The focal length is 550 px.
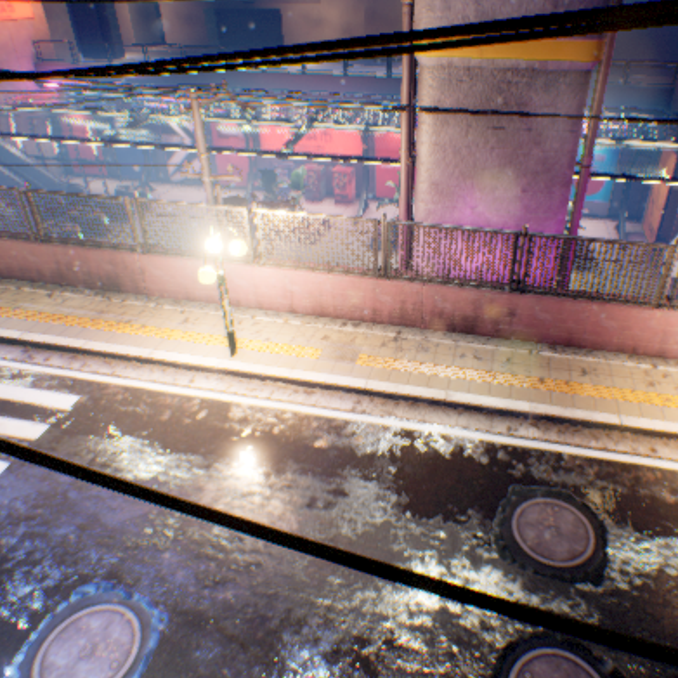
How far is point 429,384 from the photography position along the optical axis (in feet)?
31.1

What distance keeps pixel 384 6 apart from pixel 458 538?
163ft

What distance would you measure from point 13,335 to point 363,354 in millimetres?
6836

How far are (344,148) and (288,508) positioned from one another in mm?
28346

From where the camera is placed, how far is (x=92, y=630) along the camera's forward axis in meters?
6.61

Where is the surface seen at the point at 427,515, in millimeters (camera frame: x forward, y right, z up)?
(7527, 1222, -2368)

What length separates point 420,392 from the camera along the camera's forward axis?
931 centimetres

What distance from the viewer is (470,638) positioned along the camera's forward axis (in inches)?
242

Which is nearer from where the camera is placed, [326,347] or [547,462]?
[547,462]

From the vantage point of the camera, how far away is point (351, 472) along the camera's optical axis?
324 inches

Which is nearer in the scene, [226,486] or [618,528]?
[618,528]

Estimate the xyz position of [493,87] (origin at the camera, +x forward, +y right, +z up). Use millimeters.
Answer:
(9549, 2798, 4536)

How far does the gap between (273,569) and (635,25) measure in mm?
6747

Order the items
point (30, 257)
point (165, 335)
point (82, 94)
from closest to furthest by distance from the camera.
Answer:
point (165, 335) → point (30, 257) → point (82, 94)

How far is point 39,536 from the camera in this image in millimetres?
7702

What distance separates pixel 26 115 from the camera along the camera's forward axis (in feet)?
118

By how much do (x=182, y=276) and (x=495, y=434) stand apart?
23.3 feet

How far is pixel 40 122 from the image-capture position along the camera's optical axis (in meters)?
37.1

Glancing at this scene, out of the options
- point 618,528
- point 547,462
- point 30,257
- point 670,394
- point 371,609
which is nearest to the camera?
point 371,609

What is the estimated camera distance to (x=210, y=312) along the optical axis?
11.8 m

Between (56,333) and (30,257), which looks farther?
(30,257)

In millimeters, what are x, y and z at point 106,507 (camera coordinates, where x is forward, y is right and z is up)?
(8025, -3114, -2266)

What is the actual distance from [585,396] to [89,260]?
10.4 m
